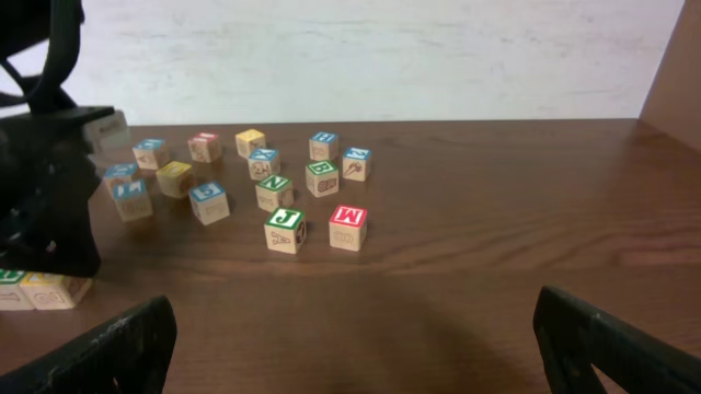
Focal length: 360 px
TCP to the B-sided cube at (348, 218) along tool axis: 223 mm
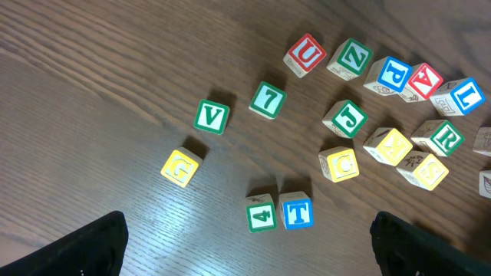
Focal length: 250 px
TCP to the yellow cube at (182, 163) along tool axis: 148 mm
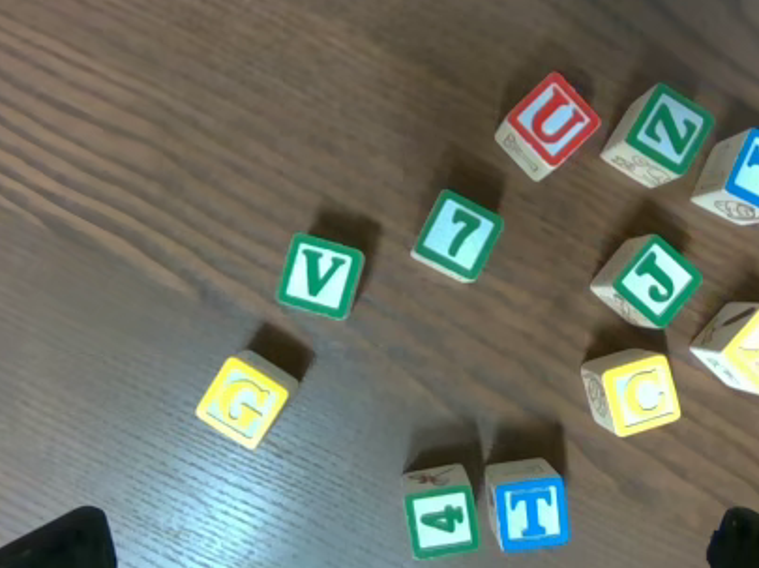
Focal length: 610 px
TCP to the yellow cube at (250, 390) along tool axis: 148 mm
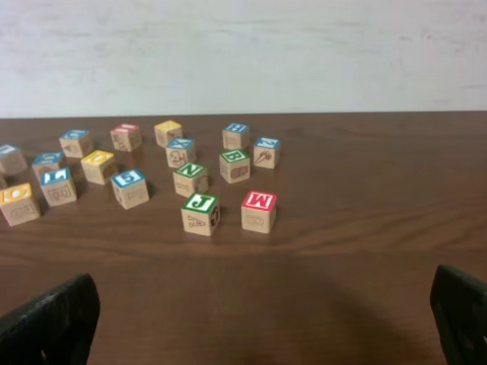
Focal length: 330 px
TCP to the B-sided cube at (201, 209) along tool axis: 213 mm
